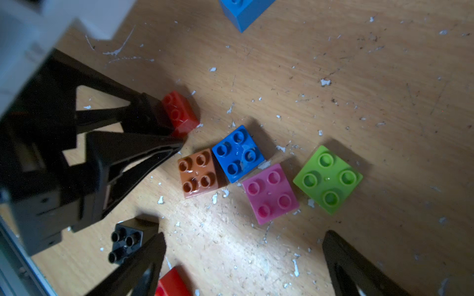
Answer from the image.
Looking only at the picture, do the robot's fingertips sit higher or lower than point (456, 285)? In the picture, the robot's fingertips appear higher than point (456, 285).
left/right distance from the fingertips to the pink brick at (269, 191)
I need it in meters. About 0.020 meters to the right.
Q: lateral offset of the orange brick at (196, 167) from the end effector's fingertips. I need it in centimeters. 3.6 centimeters to the left.
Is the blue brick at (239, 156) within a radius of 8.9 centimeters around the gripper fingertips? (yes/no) yes
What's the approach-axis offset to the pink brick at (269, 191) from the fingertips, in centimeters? Roughly 3.1 centimeters.
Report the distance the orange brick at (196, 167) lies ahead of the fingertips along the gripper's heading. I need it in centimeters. 5.1 centimeters in the pointing direction.
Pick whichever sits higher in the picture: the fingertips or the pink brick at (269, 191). The pink brick at (269, 191) is higher in the picture.
